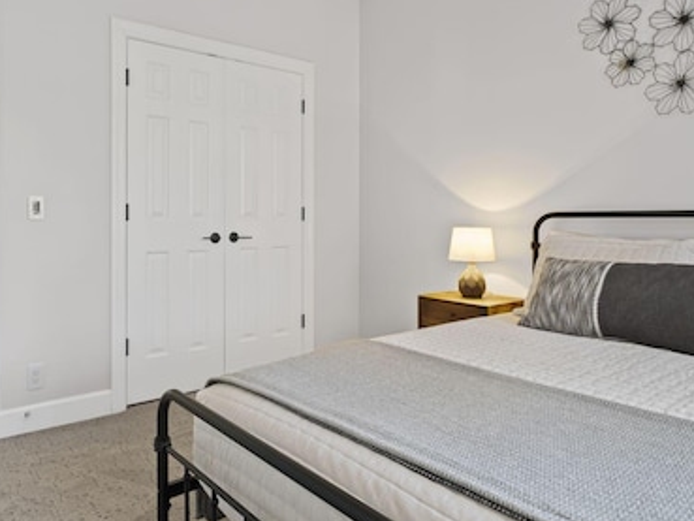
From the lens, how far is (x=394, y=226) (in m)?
4.14

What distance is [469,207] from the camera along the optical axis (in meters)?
3.62

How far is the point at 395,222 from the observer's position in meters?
4.12

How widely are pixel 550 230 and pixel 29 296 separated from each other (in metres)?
2.71

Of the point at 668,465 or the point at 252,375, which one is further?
the point at 252,375

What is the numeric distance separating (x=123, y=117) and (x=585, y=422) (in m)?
2.69

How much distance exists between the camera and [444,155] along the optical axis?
3.74 metres

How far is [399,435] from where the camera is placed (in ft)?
4.20

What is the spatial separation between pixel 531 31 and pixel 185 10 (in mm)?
1985

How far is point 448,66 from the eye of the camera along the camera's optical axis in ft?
12.1

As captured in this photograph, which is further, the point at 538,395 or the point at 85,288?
the point at 85,288

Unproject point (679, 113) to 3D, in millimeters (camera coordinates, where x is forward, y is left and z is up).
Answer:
(2703, -1494, 669)

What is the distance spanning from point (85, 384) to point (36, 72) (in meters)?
1.62

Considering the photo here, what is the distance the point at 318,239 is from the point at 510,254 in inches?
53.8

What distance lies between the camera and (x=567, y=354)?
205cm

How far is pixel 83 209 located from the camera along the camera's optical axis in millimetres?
2978

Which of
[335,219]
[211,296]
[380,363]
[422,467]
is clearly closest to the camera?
[422,467]

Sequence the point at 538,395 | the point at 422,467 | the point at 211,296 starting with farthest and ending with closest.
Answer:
the point at 211,296
the point at 538,395
the point at 422,467

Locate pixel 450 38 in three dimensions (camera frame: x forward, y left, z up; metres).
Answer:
(3.67, -0.65, 1.41)

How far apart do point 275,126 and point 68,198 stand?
56.6 inches

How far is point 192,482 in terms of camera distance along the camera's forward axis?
5.64 ft

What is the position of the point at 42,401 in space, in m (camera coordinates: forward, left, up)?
(2.91, 1.54, -0.70)

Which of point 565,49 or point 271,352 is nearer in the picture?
point 565,49
